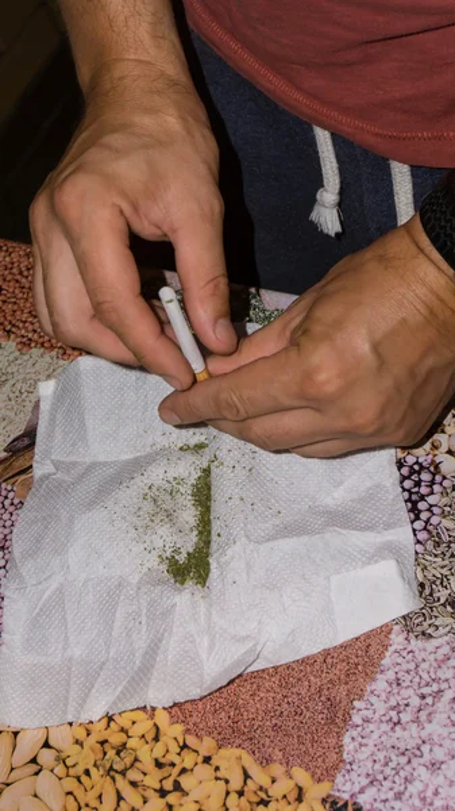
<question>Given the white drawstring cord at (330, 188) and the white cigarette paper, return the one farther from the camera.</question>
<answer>The white drawstring cord.</answer>
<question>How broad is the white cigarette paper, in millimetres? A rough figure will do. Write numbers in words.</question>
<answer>Eight millimetres.</answer>
